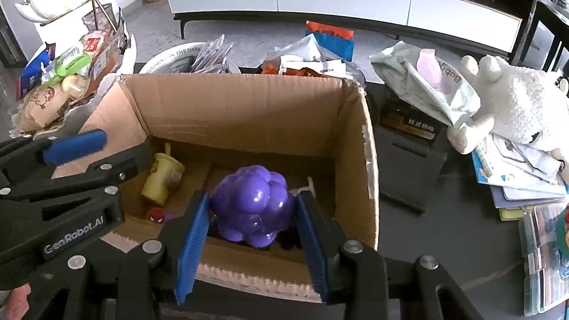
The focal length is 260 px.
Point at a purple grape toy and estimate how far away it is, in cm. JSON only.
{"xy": [251, 203], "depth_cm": 10.0}
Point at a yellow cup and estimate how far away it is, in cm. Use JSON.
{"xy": [166, 171], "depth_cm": 29.1}
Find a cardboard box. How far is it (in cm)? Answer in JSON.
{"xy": [301, 127], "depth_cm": 21.9}
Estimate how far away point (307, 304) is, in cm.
21.0
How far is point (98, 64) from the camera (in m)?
0.35
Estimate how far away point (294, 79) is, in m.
0.20
